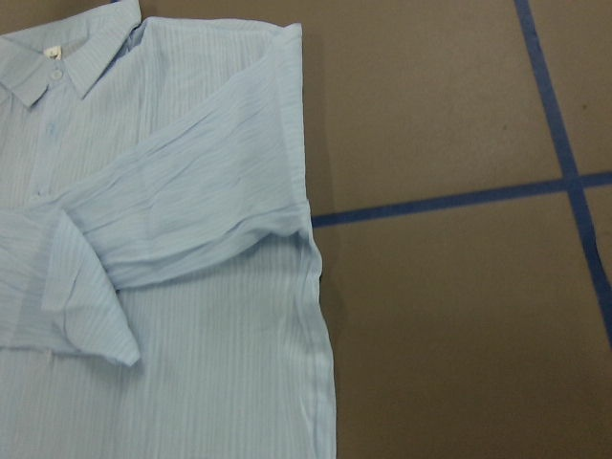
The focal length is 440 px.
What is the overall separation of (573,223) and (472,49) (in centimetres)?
15.9

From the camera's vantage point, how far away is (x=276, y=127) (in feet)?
1.227

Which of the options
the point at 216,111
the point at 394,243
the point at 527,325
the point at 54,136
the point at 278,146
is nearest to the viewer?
the point at 527,325

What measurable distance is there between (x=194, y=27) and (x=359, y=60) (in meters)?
0.182

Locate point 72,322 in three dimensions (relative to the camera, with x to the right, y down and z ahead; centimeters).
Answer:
(-18.4, 7.4, 34.6)

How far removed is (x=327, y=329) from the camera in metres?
0.311

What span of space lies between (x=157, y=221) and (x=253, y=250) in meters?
0.095

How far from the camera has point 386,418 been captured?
0.281 metres

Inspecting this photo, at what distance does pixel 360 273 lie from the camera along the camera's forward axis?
31.8 centimetres

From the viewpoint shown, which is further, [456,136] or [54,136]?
[54,136]

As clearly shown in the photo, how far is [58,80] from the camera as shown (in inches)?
18.75

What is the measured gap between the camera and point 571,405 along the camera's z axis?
25.7 centimetres

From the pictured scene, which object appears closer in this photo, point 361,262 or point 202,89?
point 361,262

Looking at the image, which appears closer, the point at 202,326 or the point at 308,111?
the point at 202,326

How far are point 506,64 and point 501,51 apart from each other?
0.013 m

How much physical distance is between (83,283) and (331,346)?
205 millimetres

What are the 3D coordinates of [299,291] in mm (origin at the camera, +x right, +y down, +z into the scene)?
(-5, 45, 318)

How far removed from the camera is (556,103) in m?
0.320

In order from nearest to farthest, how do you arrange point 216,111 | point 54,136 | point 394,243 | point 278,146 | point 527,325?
point 527,325 < point 394,243 < point 278,146 < point 216,111 < point 54,136

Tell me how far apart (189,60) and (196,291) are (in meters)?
0.233

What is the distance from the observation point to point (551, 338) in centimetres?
27.1

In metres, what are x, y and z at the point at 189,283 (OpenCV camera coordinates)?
(-0.092, 0.044, 0.347)

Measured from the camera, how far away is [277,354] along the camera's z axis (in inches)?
12.24
